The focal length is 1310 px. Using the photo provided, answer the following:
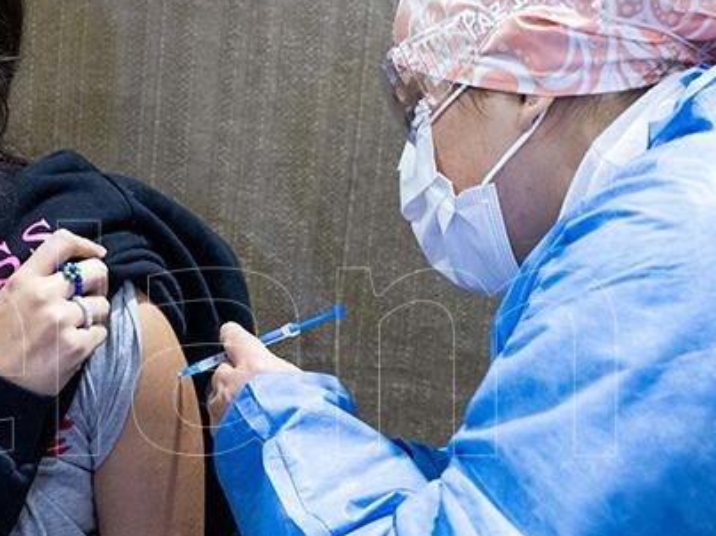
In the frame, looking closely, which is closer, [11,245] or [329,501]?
[329,501]

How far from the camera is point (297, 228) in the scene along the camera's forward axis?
5.66 ft

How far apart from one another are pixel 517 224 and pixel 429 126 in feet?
0.38

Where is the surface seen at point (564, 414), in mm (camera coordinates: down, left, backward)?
(92, -127, -838)

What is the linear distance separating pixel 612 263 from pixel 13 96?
3.52ft

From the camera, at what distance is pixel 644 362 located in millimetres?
817

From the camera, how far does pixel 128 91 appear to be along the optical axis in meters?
1.70

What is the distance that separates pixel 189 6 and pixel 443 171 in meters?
0.67

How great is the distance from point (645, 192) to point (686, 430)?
16 centimetres

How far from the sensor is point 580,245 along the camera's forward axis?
90 centimetres

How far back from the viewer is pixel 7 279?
1161 mm

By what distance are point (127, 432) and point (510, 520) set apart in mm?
449

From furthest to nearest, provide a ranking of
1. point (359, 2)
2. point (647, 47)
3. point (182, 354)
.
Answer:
point (359, 2)
point (182, 354)
point (647, 47)

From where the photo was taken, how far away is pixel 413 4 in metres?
1.14

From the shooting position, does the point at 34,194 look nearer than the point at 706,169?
No

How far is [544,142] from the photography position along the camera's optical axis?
1079 mm

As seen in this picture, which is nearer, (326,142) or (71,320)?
(71,320)

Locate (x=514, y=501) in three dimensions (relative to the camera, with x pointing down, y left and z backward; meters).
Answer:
(0.15, -0.10, -0.85)

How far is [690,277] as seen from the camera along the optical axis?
82cm

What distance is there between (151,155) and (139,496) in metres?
0.65

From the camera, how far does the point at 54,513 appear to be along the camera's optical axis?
1.16 meters

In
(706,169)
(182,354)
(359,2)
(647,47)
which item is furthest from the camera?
(359,2)

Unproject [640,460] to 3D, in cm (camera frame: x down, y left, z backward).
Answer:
(12, -17, -81)
